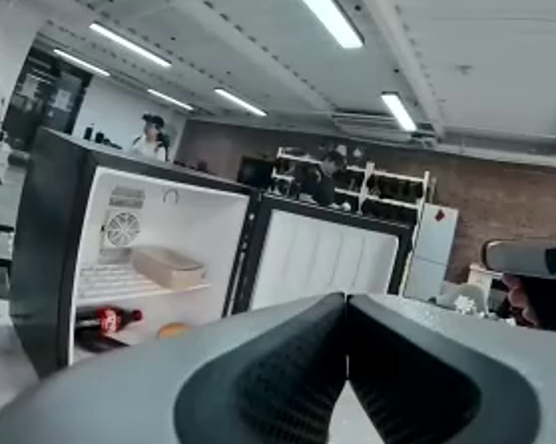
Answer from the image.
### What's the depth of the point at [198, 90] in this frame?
5.25 meters.

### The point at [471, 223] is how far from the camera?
4.16 meters.

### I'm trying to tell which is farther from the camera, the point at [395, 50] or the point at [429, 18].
The point at [395, 50].

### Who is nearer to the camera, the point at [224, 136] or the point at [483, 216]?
The point at [483, 216].

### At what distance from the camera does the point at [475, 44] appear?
1.96 meters.

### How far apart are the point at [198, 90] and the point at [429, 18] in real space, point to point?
4.42 meters.

